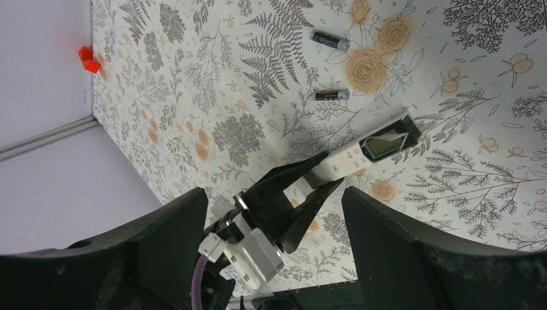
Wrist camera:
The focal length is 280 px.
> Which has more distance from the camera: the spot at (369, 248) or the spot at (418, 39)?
the spot at (418, 39)
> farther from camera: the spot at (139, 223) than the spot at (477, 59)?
no
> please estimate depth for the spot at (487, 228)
about 277 millimeters
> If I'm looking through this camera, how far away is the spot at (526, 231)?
about 256 millimeters
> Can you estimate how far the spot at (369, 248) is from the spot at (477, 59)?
about 204 millimeters
